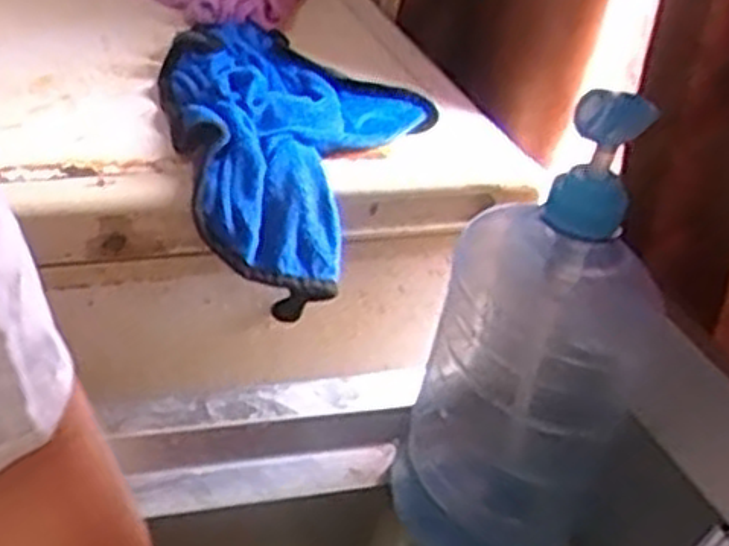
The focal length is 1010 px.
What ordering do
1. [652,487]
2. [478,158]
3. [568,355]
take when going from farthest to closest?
[478,158] > [652,487] > [568,355]

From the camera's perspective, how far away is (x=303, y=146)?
649mm

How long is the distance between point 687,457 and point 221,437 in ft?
0.85

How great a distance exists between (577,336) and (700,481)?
104 millimetres

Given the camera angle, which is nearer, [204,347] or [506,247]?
[506,247]

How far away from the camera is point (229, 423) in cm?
63.0

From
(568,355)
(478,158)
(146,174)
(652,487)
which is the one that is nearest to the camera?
(568,355)

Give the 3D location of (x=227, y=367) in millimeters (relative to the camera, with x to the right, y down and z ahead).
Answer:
(-99, 68, 728)

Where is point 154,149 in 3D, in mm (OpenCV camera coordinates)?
(-139, -82, 660)

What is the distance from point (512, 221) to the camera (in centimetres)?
52.9

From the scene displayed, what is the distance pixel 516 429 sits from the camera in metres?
0.53

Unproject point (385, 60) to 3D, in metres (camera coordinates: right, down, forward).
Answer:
(0.017, -0.176, 0.848)

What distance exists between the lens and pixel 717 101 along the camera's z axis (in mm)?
662

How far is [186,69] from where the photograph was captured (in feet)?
2.37

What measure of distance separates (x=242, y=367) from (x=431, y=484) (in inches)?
7.83

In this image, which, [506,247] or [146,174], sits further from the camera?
[146,174]

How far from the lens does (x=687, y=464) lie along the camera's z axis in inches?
21.56

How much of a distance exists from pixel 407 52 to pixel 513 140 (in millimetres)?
163

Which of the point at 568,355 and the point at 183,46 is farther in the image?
the point at 183,46

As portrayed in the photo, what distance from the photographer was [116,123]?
0.68 meters

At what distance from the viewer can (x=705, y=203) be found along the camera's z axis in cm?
69.4

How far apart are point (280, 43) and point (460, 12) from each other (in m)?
0.16

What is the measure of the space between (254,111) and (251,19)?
175mm
